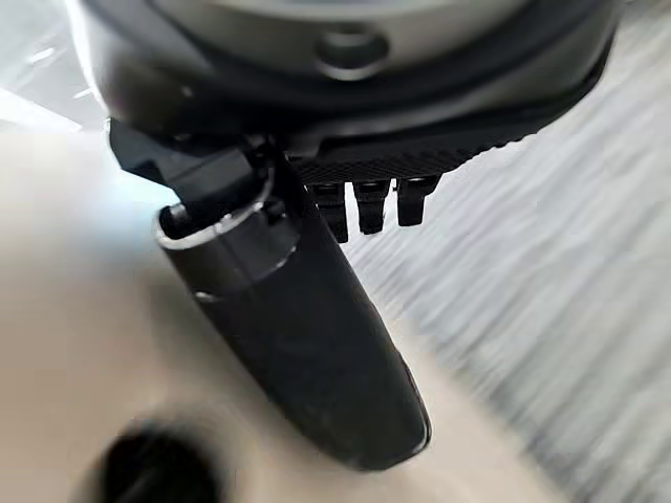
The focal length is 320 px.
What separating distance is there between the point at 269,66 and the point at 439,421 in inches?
5.94

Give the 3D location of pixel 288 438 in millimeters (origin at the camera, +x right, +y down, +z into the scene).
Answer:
(-9, 34, 60)

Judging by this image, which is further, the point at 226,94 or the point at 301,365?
the point at 301,365

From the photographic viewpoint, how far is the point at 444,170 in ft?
0.260

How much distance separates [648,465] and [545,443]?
37 millimetres

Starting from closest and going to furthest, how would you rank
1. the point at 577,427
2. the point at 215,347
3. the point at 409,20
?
the point at 409,20, the point at 215,347, the point at 577,427

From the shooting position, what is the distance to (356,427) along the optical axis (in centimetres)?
8.5

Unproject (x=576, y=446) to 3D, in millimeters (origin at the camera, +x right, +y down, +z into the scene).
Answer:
(108, 83, 140)

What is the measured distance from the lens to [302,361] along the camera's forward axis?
0.072m

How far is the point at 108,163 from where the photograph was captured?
0.407ft

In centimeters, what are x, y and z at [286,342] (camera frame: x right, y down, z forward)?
(-1.0, 1.7, 6.8)

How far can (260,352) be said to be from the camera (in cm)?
6.7

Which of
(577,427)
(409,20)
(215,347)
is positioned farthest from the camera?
(577,427)

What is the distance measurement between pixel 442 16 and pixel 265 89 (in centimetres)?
2.6

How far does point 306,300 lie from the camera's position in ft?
0.219

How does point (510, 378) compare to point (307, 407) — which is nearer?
point (307, 407)

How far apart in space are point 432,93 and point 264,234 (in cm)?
3.6

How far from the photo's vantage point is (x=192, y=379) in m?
0.058

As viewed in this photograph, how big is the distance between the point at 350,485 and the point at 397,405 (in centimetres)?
2.7

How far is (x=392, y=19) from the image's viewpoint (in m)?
0.042

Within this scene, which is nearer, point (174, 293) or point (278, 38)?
point (278, 38)

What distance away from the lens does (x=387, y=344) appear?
8.9 centimetres

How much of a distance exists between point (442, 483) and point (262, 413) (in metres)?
0.097
